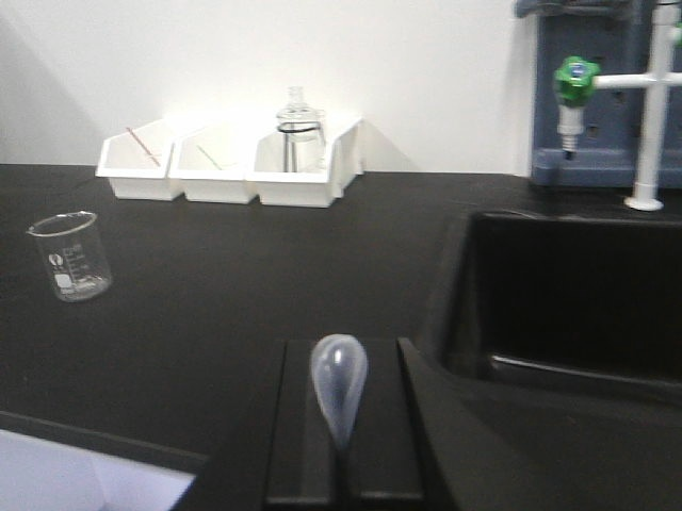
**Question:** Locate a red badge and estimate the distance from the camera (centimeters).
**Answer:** I don't see a red badge.

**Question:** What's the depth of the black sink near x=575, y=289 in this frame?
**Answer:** ~80.7 cm

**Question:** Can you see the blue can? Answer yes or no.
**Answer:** no

